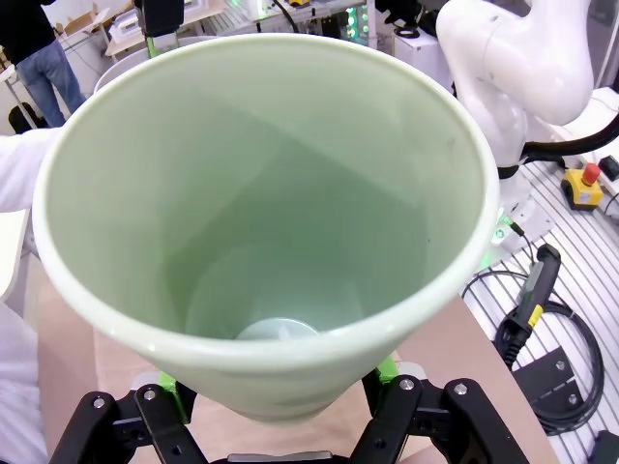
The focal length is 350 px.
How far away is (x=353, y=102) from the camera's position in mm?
107

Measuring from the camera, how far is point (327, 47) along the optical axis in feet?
0.325

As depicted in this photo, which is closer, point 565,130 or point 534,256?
point 534,256

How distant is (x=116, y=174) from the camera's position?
0.096 m

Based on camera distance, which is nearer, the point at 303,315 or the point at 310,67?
the point at 310,67

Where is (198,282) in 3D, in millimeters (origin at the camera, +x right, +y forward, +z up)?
(-46, 150, -19)

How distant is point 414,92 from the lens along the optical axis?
90mm

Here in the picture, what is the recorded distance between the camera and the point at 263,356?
0.163 ft

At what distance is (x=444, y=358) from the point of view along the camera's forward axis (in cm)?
36.0

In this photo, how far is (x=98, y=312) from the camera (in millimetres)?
51

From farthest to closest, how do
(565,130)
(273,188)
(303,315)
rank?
(565,130) → (303,315) → (273,188)

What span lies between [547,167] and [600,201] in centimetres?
15.8

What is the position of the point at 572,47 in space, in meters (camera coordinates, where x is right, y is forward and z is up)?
(0.284, 0.249, 0.202)

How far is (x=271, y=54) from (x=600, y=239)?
0.790m

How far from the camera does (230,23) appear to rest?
1.593 m

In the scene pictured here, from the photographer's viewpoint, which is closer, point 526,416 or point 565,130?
point 526,416

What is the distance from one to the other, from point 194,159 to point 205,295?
66 mm

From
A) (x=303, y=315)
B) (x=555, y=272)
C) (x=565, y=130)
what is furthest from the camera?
(x=565, y=130)

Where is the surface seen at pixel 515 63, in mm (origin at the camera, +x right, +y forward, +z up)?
(246, 317, 204)

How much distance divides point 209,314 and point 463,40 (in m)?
0.458

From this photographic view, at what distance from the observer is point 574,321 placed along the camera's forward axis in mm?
476

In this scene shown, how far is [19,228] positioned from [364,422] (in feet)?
2.662

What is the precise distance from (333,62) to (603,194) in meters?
0.797
